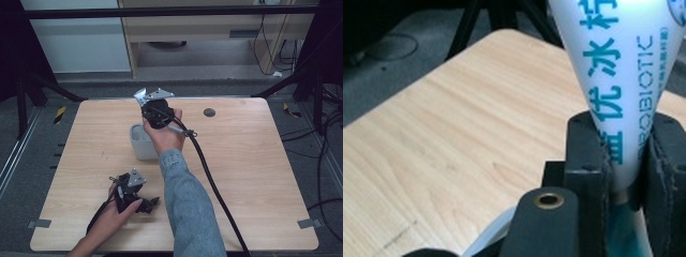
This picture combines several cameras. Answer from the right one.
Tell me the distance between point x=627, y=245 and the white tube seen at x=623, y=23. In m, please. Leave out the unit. 0.057
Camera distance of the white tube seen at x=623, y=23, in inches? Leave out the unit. 2.8
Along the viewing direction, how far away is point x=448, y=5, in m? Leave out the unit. 1.639
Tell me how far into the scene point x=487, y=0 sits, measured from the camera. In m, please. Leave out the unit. 1.416
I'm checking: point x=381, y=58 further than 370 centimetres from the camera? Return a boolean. false
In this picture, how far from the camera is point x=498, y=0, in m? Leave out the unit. 1.385
